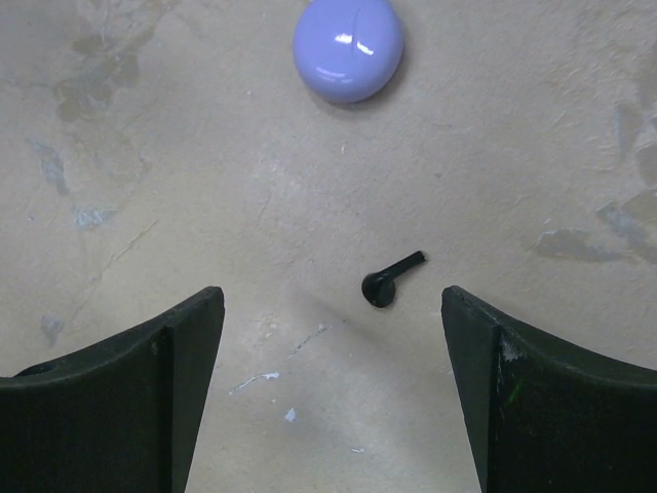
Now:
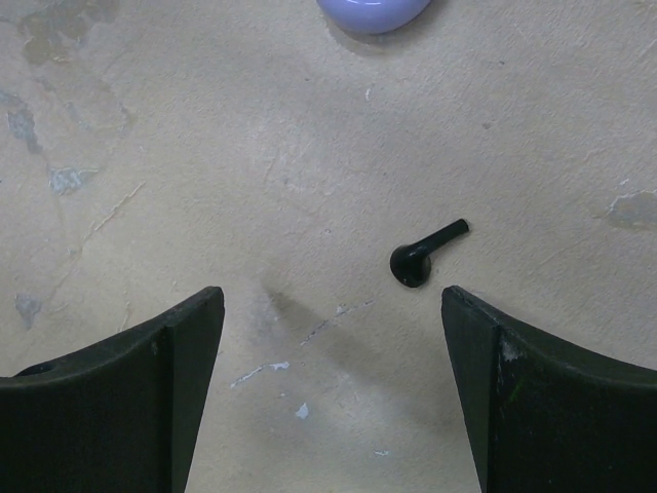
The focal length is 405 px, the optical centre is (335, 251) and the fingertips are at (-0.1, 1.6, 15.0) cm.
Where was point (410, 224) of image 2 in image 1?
[378, 255]
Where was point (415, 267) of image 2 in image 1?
[382, 290]
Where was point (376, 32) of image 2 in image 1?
[350, 100]
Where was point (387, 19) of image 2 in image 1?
[359, 89]
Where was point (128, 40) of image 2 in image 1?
[146, 102]
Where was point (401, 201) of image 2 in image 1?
[371, 236]
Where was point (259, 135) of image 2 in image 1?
[254, 181]
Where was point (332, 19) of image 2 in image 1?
[313, 90]
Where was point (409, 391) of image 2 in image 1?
[379, 396]
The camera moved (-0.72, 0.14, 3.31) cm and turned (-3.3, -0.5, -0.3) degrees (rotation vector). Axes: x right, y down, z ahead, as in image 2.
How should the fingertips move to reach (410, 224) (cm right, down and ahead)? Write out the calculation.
In image 1: (378, 255)
Lens distortion: small
Corrected for the turn = (378, 255) rotated by (3.3, 0.5, 0.3) degrees = (382, 232)
Disparity in x = 382 - 410 = -28 px
Pixels from centre = 382 - 335 = 47 px
Depth = (focal length * move right - pixels from centre * move ahead) / disparity = (405 * (-0.72) - 47 * 3.31) / (-28) = (-291.6 - 155.57) / (-28) = -447.17 / (-28) = 16.0 cm
Right of the camera = (x - centre x) * depth / focal length = (410 - 335) * 16.0 / 405 = 3.0 cm
Down from the camera = (y - centre y) * depth / focal length = (224 - 251) * 16.0 / 405 = -1.1 cm
Offset = (right, down, depth) - fingertips = (3.0, -1.1, 16.0) - (-0.1, 1.6, 15.0) = (3.1, -2.7, 1.0) cm
Is that point where the fingertips would close? no
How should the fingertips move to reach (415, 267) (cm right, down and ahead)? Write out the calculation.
In image 1: (382, 290)
Lens distortion: small
Corrected for the turn = (382, 290) rotated by (3.3, 0.5, 0.3) degrees = (385, 267)
Disparity in x = 385 - 415 = -30 px
Pixels from centre = 385 - 335 = 50 px
Depth = (focal length * move right - pixels from centre * move ahead) / disparity = (405 * (-0.72) - 50 * 3.31) / (-30) = (-291.6 - 165.5) / (-30) = -457.1 / (-30) = 15.2 cm
Right of the camera = (x - centre x) * depth / focal length = (415 - 335) * 15.2 / 405 = 3.0 cm
Down from the camera = (y - centre y) * depth / focal length = (267 - 251) * 15.2 / 405 = 0.6 cm
Offset = (right, down, depth) - fingertips = (3.0, 0.6, 15.2) - (-0.1, 1.6, 15.0) = (3.1, -1.0, 0.2) cm
Is that point where the fingertips would close? maybe
